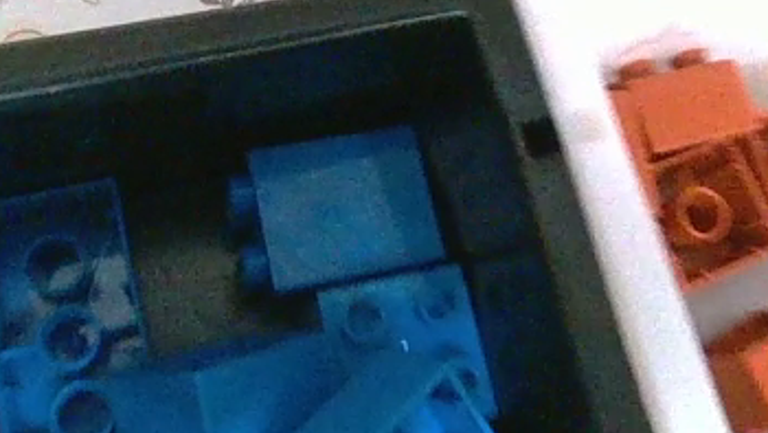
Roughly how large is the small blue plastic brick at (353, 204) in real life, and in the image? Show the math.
Actual size ≈ 4.4 cm
Opposite edges: (236, 228), (429, 190)
Apparent size = √((429 - 236)² + (228 - 190)²) = 197 px
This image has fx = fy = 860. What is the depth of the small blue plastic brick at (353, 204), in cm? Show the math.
Depth = focal length × actual size / apparent size = 860 × 4.4 / 197 = 19.2 cm
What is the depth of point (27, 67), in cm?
13.7
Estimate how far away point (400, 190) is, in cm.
18.8
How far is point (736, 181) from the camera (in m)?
0.215
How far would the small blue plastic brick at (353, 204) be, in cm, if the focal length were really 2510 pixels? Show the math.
Depth = focal length × actual size / apparent size = 2510 × 4.4 / 197 = 56.1 cm
